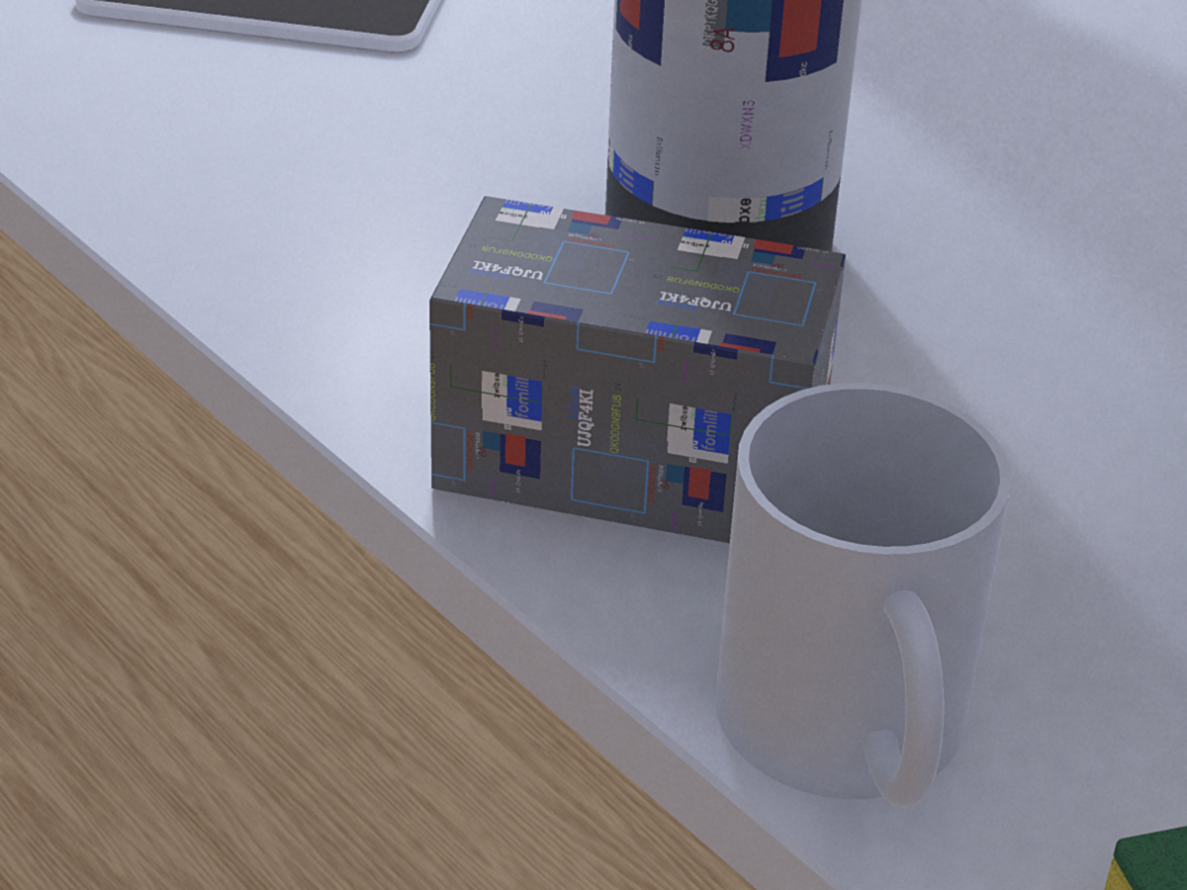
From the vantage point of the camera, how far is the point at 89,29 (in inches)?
39.92

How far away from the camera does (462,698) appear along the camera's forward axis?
1678 mm

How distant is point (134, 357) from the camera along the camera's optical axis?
1989 millimetres

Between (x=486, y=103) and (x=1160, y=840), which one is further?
(x=486, y=103)

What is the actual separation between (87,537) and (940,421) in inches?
48.88

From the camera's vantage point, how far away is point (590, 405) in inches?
28.99

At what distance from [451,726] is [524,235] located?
94.3 cm

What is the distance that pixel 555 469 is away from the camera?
75.6 cm

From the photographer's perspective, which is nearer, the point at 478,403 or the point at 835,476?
the point at 835,476

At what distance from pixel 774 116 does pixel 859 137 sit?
0.161m

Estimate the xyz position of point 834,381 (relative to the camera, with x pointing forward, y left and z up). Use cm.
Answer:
(83.0, -8.6, 2.3)

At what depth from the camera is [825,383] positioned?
765mm

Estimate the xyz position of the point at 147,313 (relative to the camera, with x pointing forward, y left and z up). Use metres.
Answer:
(0.858, 0.165, 0.049)

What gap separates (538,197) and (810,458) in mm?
272

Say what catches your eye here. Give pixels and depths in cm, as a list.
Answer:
- box (617, 361): 72.3 cm

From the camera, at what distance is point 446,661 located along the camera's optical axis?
1708 millimetres

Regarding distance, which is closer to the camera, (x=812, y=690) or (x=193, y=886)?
(x=812, y=690)

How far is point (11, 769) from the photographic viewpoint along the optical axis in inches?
63.33
